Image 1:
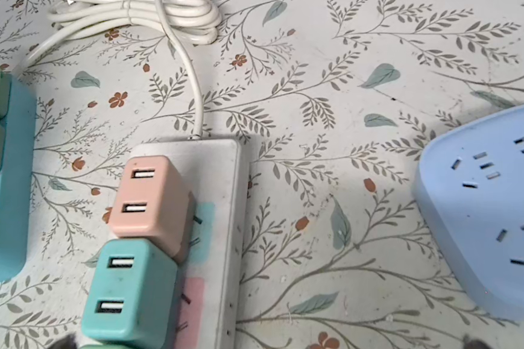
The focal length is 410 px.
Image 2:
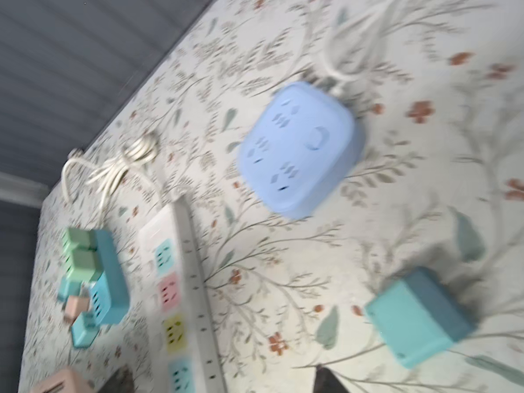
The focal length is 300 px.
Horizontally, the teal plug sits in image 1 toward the left.
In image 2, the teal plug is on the right.
